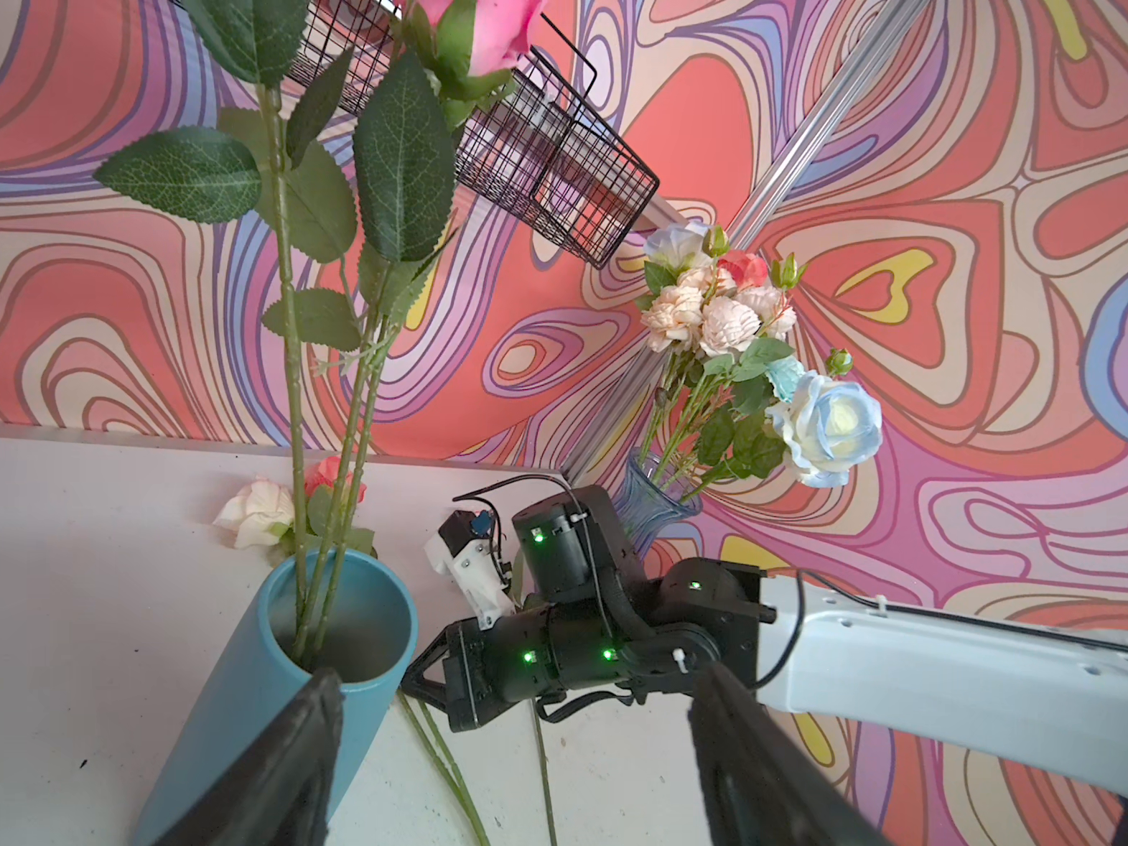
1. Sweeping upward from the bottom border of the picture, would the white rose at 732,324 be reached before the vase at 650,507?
no
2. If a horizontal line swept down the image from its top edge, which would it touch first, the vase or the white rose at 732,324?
the white rose
